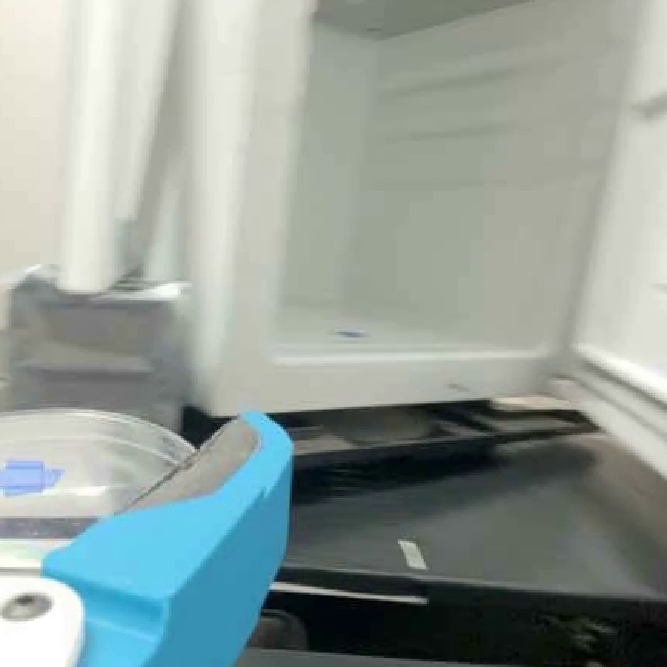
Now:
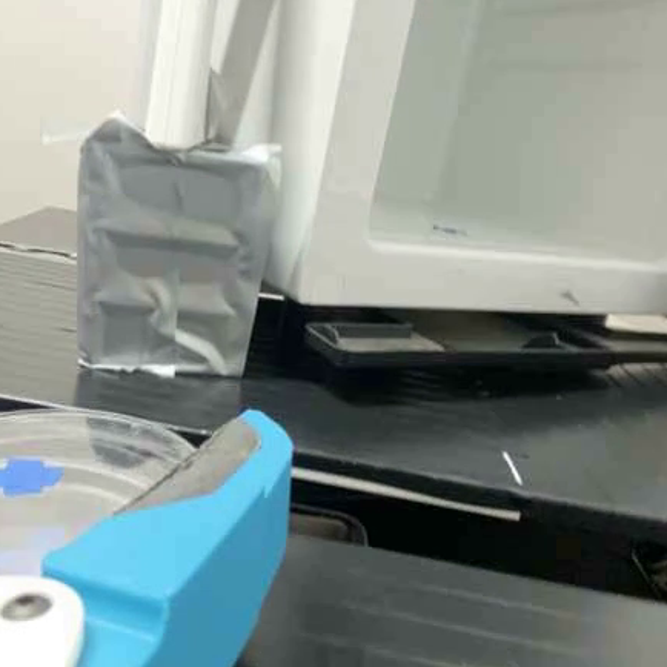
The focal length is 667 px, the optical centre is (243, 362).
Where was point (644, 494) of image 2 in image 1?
[529, 566]
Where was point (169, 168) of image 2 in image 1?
[87, 309]
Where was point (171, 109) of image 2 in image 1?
[84, 260]
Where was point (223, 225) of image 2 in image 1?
[139, 354]
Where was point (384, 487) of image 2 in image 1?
[303, 586]
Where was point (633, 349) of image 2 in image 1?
[519, 428]
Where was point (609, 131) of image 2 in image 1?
[476, 238]
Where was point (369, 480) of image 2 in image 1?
[289, 580]
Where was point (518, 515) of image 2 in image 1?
[424, 600]
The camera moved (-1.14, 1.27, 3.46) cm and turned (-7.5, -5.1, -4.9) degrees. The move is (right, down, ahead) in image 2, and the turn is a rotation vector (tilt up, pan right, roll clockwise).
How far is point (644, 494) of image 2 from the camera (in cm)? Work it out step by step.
In image 1: (529, 566)
Lens distortion: small
Corrected for the turn = (529, 566) rotated by (7.5, 5.1, 4.9) degrees = (576, 506)
Shift in x = 576 - 644 = -68 px
Pixels from centre = 576 - 243 = 333 px
Depth = (focal length * move right - pixels from centre * move ahead) / shift = (667 * (-1.14) - 333 * 3.46) / (-68) = (-760.38 - 1152.18) / (-68) = -1912.56 / (-68) = 28.1 cm
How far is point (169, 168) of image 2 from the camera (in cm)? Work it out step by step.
In image 1: (87, 309)
Lens distortion: small
Corrected for the turn = (87, 309) rotated by (7.5, 5.1, 4.9) degrees = (155, 211)
Shift in y = 211 - 168 = 43 px
Pixels from centre = 211 - 362 = -151 px
Depth = (focal length * move down - pixels from centre * move ahead) / shift = (667 * 1.27 - (-151) * 3.46) / 43 = (847.09 - (-522.46)) / 43 = 1369.55 / 43 = 31.8 cm
